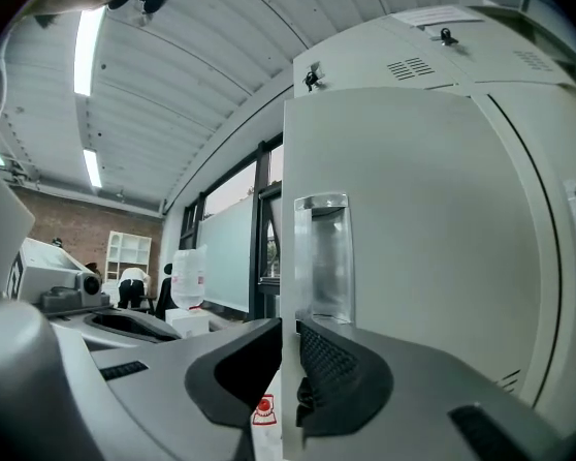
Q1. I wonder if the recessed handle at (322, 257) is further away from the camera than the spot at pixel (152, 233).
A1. no

